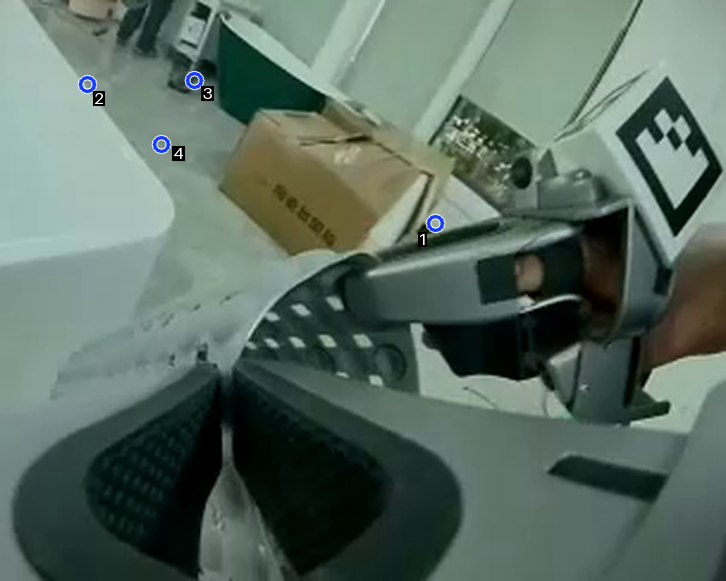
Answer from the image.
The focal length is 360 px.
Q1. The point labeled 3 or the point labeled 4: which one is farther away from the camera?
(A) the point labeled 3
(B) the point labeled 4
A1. A

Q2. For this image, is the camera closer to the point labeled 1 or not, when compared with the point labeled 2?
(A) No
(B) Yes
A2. A

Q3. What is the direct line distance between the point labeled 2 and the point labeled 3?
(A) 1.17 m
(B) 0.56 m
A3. A

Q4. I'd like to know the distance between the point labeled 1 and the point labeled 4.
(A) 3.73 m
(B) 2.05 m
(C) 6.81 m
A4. B

